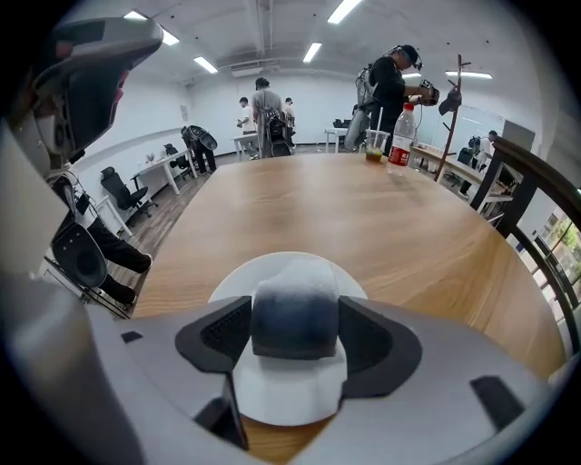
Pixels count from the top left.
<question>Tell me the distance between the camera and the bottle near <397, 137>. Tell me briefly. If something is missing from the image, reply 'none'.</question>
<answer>33.4 cm.</answer>
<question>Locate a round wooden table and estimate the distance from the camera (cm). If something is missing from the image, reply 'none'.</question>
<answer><381, 228>, 21.6 cm</answer>
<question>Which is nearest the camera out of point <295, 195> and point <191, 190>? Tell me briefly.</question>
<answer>point <295, 195></answer>
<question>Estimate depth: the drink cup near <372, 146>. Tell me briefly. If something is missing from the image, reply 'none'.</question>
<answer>The camera is 46.1 cm from the drink cup near <372, 146>.</answer>
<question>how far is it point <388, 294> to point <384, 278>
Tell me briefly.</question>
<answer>Around 2.2 cm, point to point.</answer>
